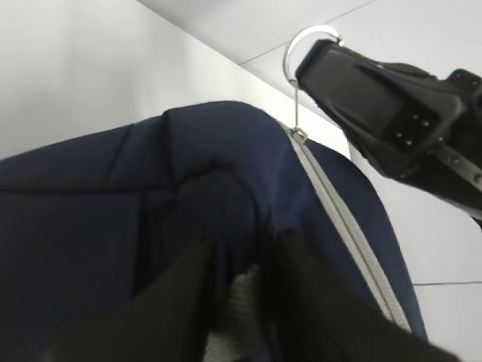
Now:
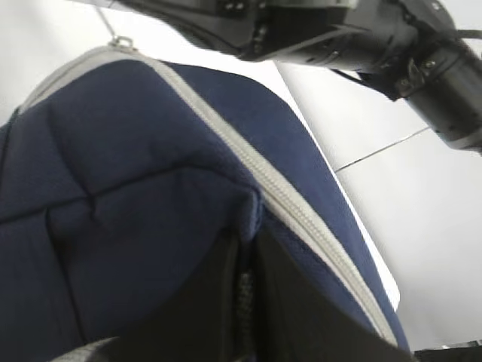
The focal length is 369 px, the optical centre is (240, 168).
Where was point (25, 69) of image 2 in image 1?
[160, 93]
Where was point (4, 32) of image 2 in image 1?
[156, 57]
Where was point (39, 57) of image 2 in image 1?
[174, 87]
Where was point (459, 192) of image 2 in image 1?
out of view
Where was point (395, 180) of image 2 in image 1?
[435, 323]
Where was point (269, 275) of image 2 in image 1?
on the gripper
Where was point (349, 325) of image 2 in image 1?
on the gripper
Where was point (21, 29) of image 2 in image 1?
[169, 58]
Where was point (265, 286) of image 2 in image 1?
on the gripper
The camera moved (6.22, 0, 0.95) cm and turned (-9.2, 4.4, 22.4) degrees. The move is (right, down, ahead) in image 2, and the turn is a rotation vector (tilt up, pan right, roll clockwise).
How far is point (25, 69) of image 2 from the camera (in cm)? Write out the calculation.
In image 1: (160, 93)
Lens distortion: small
With the camera's turn undone = (160, 93) rotated by (9.2, -4.4, -22.4) degrees = (90, 73)
Shift in x = 90 - 25 = 65 px
Pixels from centre = 90 - 240 = -150 px
Depth = (focal length * move right - pixels from centre * move ahead) / shift = (369 * 6.22 - (-150) * 0.95) / 65 = (2295.18 - (-142.5)) / 65 = 2437.68 / 65 = 37.5 cm
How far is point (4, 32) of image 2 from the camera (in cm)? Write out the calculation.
In image 1: (156, 57)
Lens distortion: small
With the camera's turn undone = (156, 57) rotated by (9.2, -4.4, -22.4) degrees = (69, 37)
Shift in x = 69 - 4 = 65 px
Pixels from centre = 69 - 240 = -171 px
Depth = (focal length * move right - pixels from centre * move ahead) / shift = (369 * 6.22 - (-171) * 0.95) / 65 = (2295.18 - (-162.45)) / 65 = 2457.63 / 65 = 37.8 cm
